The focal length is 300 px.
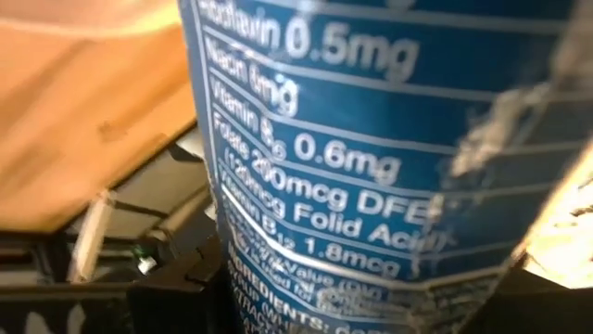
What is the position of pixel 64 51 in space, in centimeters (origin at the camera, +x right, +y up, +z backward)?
(-22.0, 11.1, -27.9)

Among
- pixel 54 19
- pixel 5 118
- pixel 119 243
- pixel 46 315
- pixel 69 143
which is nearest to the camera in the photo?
pixel 46 315

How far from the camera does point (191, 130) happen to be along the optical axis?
0.473 metres

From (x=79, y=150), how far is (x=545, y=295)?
45.8cm

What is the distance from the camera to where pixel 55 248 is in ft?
1.485

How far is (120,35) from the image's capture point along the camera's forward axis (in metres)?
0.296

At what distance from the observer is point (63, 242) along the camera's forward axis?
0.462 m

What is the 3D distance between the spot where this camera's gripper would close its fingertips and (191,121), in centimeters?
39.8

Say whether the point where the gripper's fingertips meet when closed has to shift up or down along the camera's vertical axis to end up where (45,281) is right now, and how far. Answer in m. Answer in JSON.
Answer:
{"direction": "down", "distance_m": 0.143}

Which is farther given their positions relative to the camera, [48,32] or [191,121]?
[191,121]

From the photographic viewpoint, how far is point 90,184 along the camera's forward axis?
432mm

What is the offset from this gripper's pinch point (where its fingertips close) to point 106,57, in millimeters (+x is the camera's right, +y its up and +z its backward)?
(-209, 134, -197)

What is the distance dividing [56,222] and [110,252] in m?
0.155

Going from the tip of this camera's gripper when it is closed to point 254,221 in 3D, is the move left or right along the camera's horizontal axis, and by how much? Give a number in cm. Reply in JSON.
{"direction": "left", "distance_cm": 1.9}

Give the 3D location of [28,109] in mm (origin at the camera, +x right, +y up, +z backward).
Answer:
(-273, 60, -300)

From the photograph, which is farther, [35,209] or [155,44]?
[35,209]

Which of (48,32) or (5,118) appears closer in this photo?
(48,32)

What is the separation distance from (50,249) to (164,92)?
1.003 ft

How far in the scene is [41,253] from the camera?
0.442 m

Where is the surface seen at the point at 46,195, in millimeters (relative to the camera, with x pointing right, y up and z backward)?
(-340, -34, -400)

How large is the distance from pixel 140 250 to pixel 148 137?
1.131 feet

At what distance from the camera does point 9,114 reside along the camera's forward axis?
0.293m

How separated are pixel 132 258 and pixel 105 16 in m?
0.534

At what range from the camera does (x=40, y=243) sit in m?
0.443

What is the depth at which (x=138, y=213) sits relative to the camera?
1.875 feet

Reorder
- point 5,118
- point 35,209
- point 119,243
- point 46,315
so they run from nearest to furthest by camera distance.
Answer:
point 46,315 < point 5,118 < point 35,209 < point 119,243
